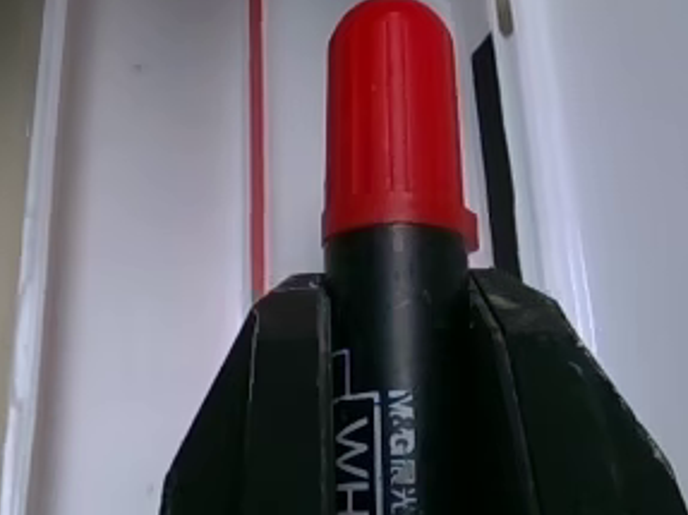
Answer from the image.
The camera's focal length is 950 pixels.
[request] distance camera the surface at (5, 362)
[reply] 6.0 inches
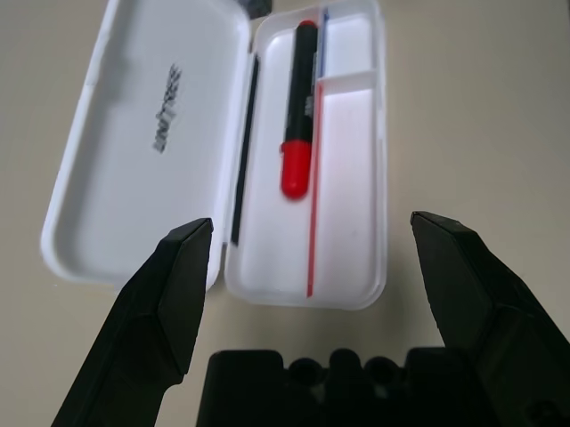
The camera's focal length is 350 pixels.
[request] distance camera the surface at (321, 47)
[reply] 9.2 inches
